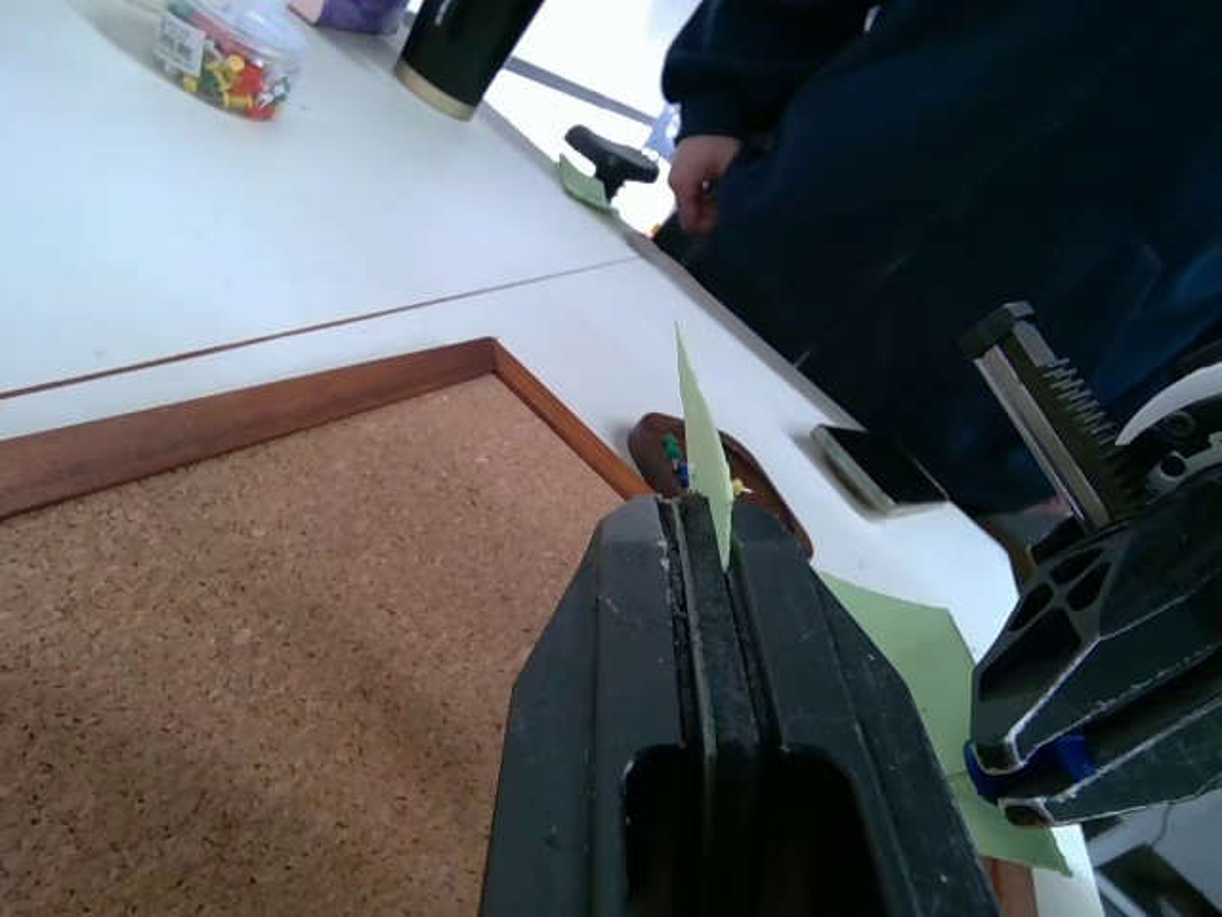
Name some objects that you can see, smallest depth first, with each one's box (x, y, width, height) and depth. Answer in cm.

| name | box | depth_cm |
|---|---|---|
| cork board | [0, 374, 622, 543] | 15.7 |
| clear plastic jar | [155, 0, 151, 120] | 34.2 |
| colorful push pin | [231, 65, 31, 31] | 34.6 |
| brown tray | [628, 413, 185, 145] | 35.4 |
| smartphone | [811, 426, 136, 90] | 52.8 |
| black tumbler | [395, 0, 147, 120] | 54.5 |

